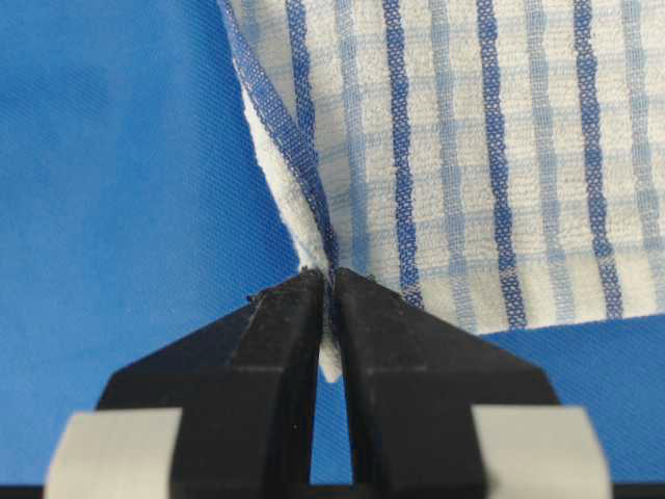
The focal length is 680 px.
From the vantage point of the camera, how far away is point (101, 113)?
209 mm

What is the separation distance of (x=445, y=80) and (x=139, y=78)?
92mm

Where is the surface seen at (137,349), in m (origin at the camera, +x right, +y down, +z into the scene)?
(-0.059, 0.028, 0.208)

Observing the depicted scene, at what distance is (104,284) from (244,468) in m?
0.15

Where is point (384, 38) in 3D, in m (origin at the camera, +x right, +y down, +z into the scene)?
(0.015, -0.060, 0.184)

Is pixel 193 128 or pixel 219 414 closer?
pixel 219 414

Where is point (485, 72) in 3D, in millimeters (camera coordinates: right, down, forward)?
(44, -52, 188)

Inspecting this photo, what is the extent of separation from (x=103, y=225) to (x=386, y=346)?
5.45 inches

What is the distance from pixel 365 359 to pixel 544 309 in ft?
0.35

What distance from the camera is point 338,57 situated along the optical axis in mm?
186

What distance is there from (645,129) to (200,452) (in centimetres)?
16.1

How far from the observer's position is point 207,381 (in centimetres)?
8.4

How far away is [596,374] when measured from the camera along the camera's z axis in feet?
0.62

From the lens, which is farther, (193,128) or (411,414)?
(193,128)

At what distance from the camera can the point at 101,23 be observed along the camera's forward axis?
0.21 m

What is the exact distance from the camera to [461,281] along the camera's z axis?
188 mm

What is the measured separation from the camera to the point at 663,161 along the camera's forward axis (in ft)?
0.61

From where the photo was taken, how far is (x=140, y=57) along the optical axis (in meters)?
0.21

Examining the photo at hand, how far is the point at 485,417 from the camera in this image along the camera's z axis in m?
0.08

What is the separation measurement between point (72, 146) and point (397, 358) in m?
0.16

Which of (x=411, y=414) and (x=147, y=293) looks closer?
(x=411, y=414)
